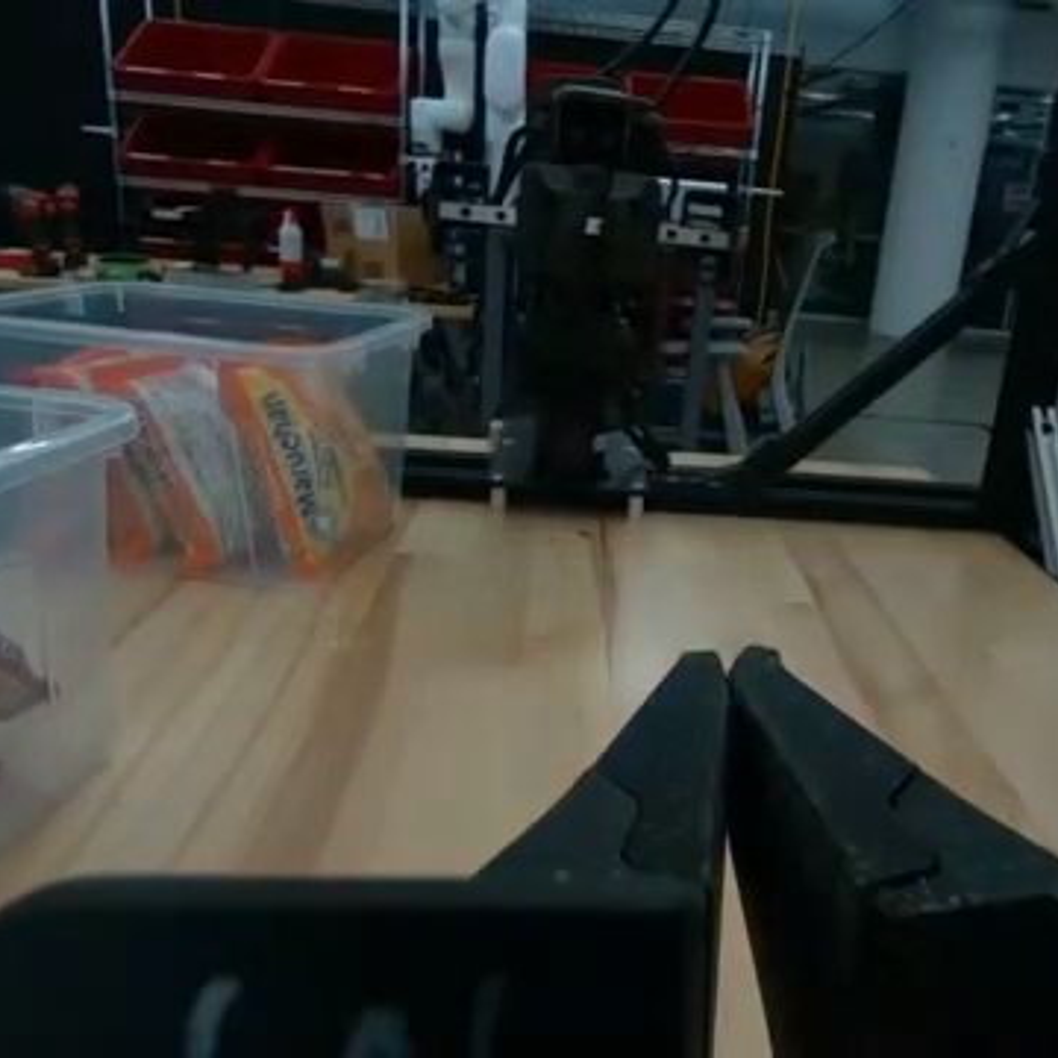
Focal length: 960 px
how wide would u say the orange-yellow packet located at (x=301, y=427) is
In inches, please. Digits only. 2.9
